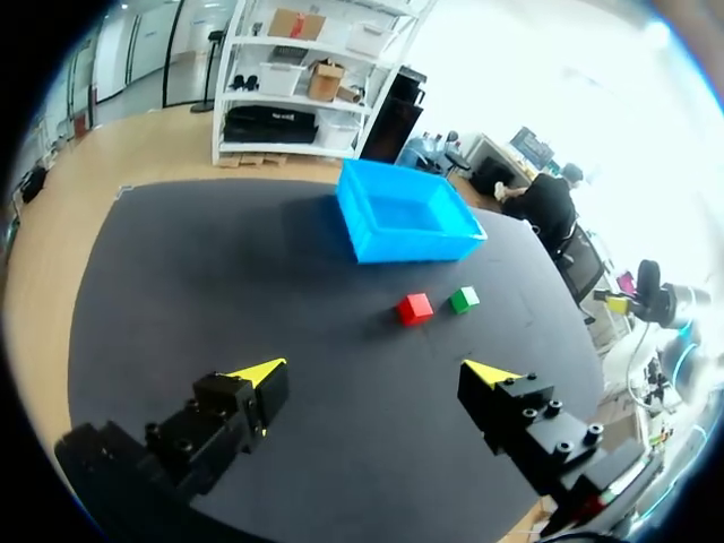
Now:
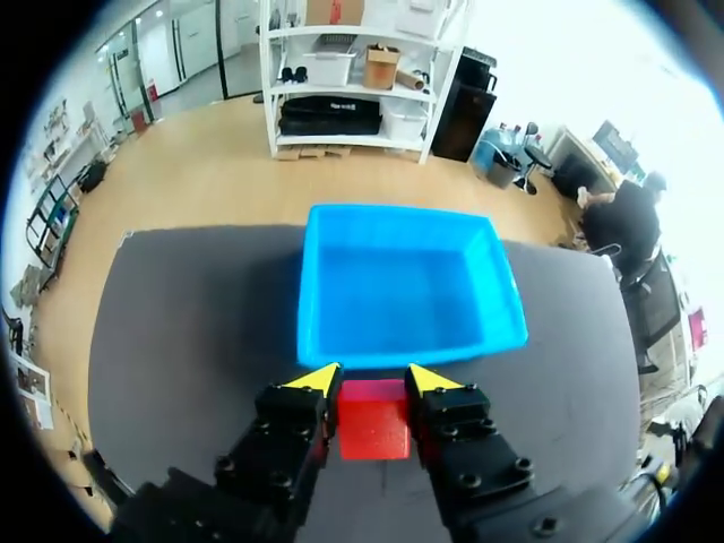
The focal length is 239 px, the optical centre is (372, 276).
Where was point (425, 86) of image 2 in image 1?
[361, 100]
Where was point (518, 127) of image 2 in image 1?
[439, 135]
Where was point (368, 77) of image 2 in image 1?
[313, 89]
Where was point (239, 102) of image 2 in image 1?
[177, 111]
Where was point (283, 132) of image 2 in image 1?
[226, 139]
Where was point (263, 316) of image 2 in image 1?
[304, 235]
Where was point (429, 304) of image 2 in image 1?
[416, 230]
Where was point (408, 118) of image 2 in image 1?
[343, 128]
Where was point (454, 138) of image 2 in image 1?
[381, 146]
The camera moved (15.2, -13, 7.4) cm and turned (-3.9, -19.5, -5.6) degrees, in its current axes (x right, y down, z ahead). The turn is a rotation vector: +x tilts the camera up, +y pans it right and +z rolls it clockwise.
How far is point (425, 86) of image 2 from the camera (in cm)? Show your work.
Match in image 1: (361, 100)
Lens distortion: too large to triangulate
Estimated depth ≈ 118.3 cm
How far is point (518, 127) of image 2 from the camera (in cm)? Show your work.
Match in image 1: (439, 135)
Lens distortion: too large to triangulate
Estimated depth ≈ 148.0 cm
